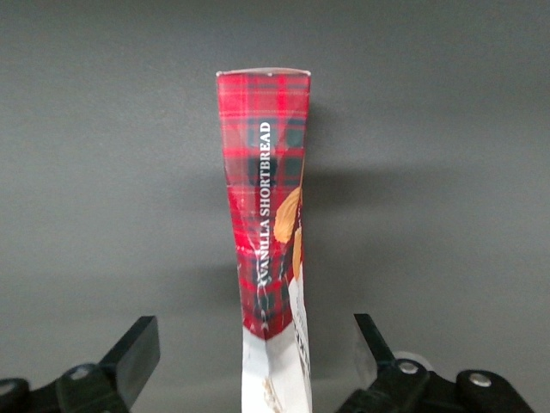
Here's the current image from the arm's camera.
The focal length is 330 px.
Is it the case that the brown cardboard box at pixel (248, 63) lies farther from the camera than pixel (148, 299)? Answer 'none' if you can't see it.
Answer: none
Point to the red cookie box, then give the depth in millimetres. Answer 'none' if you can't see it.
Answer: (268, 228), 155mm
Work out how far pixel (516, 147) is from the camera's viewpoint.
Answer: 253mm
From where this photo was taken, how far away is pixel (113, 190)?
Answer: 256mm
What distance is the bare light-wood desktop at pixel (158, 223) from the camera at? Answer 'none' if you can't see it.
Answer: none
